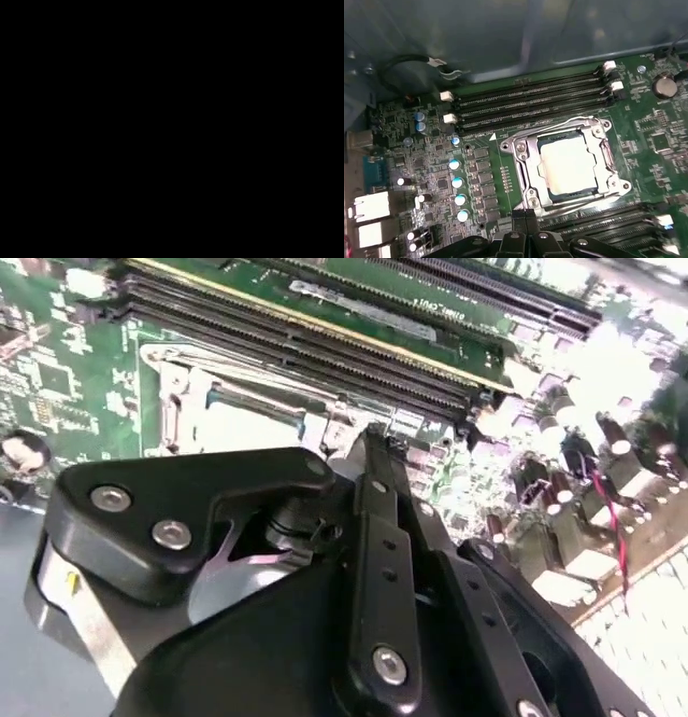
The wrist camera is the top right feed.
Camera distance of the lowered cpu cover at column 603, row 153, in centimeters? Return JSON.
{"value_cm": 19.7}
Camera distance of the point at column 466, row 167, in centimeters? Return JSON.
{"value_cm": 19.3}
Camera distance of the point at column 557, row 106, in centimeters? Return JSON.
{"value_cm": 21.0}
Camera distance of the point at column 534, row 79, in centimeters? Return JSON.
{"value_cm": 21.5}
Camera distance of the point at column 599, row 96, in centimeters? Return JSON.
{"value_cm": 21.1}
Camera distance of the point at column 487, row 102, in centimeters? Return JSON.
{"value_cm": 20.4}
